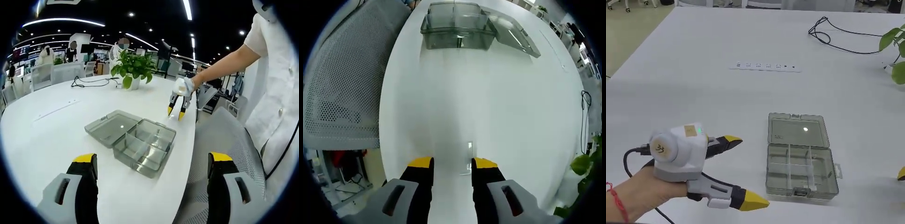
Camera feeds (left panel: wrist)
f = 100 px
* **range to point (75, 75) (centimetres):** 82.1
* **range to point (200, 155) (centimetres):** 26.3
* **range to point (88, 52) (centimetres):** 260.8
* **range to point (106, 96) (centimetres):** 52.8
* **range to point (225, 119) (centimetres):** 27.7
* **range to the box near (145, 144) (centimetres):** 27.7
